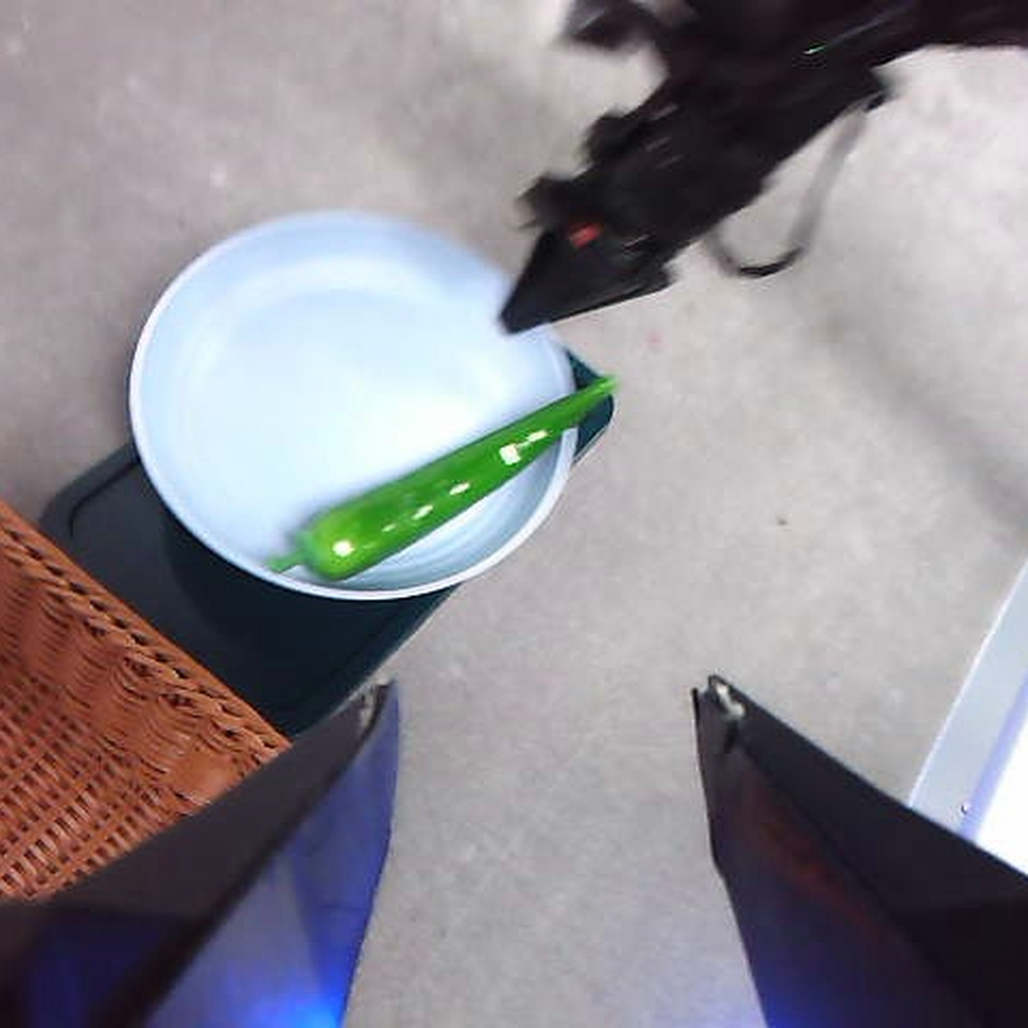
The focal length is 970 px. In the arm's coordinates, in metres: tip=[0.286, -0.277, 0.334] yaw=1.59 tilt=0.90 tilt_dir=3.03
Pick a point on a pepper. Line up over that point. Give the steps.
Pepper: pixel (440, 489)
Where the gripper would land: (423, 965)
Error right in the picture ≈ -0.009 m
Error up in the picture ≈ 0.204 m
Picture right, in the arm's axes = (cos(yaw), sin(yaw)) = (cos(1.59), sin(1.59)) = (-0.019, 1.000)
Picture up, in the arm's axes = (-sin(yaw), cos(yaw)) = (-1.000, -0.019)
Move = error right × picture right + error up × picture up = -0.009 × (-0.019, 1.000) + 0.204 × (-1.000, -0.019) = (-0.204, -0.013) m
Goal = tip + move = (0.286, -0.277) + (-0.204, -0.013) = (0.082, -0.290) m
Distance to move = √((-0.204)² + (-0.013)²) = 0.204 m
Lined up before the move (within 0.02 m)? 0.204 ≥ 0.02, so no
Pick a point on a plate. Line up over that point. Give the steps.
Plate: pixel (303, 345)
Where the gripper would land: (423, 965)
Error right in the picture ≈ -0.085 m
Error up in the picture ≈ 0.295 m
Picture right, in the arm's axes = (cos(yaw), sin(yaw)) = (cos(1.59), sin(1.59)) = (-0.019, 1.000)
Picture up, in the arm's axes = (-sin(yaw), cos(yaw)) = (-1.000, -0.019)
Move = error right × picture right + error up × picture up = -0.085 × (-0.019, 1.000) + 0.295 × (-1.000, -0.019) = (-0.293, -0.091) m
Goal = tip + move = (0.286, -0.277) + (-0.293, -0.091) = (-0.007, -0.368) m
Distance to move = √((-0.293)² + (-0.091)²) = 0.307 m
Lined up before the move (within 0.02 m)? 0.307 ≥ 0.02, so no
